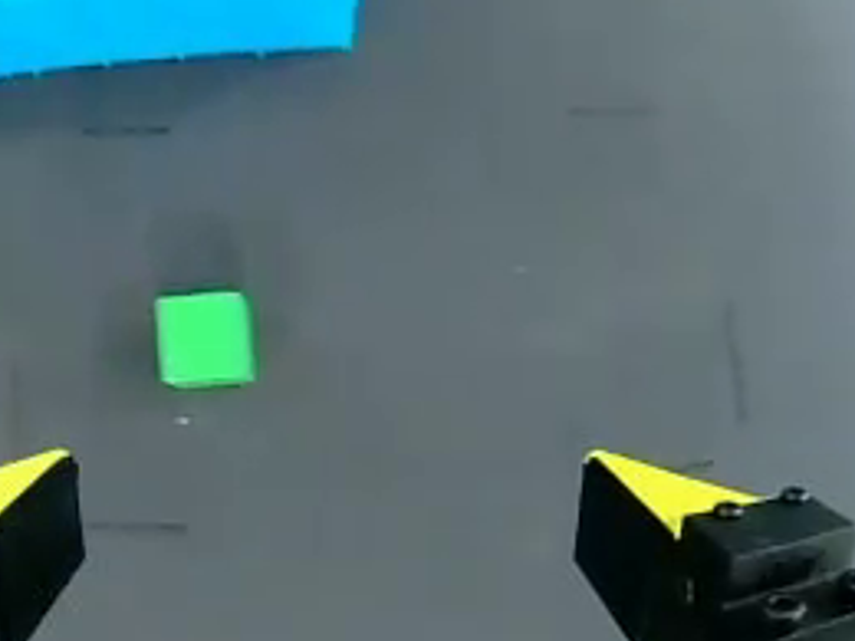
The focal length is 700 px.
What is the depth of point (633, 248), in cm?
27.7
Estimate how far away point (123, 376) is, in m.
0.250
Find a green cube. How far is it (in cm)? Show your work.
Pixel: (205, 327)
Opposite edges: (159, 340), (251, 340)
Span in the image = 251 - 159 = 92 px
Actual span ≈ 3.2 cm
Depth = focal length · actual span / span in the image = 700 · 3.2 / 92 = 24.3 cm
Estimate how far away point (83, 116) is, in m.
0.280
